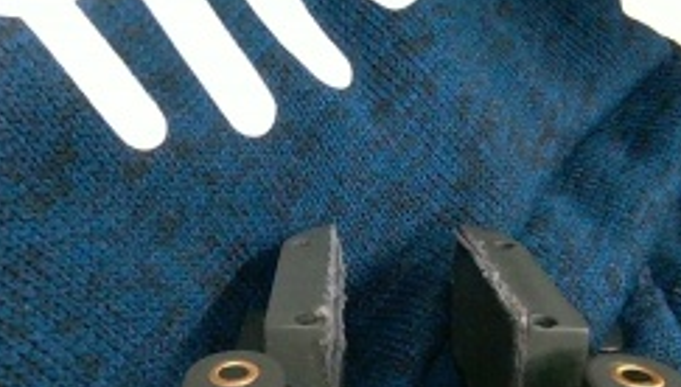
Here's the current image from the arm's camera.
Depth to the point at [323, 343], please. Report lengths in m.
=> 0.071
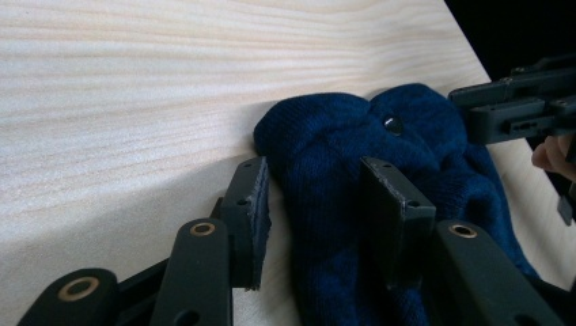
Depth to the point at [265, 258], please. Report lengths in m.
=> 0.105
